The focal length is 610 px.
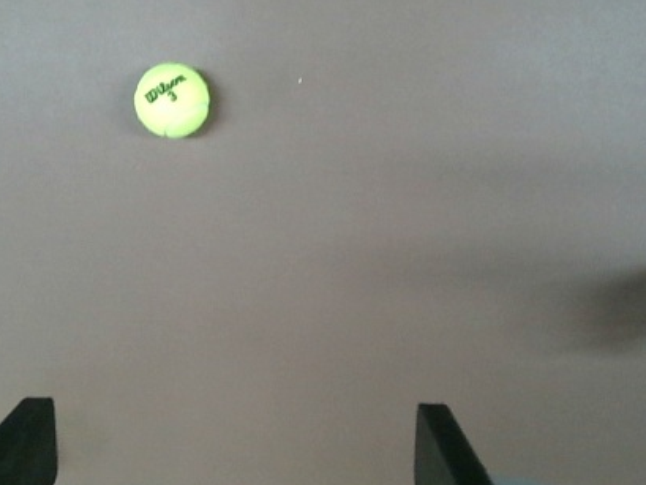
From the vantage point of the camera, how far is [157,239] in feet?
2.029

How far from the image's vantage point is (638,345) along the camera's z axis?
674 millimetres

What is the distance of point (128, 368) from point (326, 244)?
25.0cm

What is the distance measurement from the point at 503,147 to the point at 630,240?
16.6cm

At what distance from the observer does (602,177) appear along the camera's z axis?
630 mm

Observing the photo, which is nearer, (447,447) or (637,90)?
(447,447)

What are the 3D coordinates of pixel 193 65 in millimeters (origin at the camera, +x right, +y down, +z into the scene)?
(-127, -173, 580)

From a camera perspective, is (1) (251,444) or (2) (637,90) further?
(1) (251,444)

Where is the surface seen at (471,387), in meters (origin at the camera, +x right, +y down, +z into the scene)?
(0.156, 0.154, 0.674)

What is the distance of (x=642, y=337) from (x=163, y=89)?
0.548 m

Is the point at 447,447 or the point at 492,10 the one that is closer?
the point at 447,447

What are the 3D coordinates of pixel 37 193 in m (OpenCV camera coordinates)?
(-0.292, -0.050, 0.600)

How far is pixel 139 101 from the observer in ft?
1.762

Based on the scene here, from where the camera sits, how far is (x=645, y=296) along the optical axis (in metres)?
0.662

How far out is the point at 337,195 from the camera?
61.9 centimetres

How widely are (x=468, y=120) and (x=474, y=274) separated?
6.17 inches

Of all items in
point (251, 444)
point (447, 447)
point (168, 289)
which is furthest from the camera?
point (251, 444)

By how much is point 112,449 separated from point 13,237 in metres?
0.256

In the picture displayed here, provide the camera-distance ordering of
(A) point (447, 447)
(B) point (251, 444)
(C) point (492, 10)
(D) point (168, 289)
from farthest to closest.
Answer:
(B) point (251, 444)
(D) point (168, 289)
(C) point (492, 10)
(A) point (447, 447)

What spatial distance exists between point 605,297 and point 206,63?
0.473m

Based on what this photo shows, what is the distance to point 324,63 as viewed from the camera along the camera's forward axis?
0.588 meters

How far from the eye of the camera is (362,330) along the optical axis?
65.3cm

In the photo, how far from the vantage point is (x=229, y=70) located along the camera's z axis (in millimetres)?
584
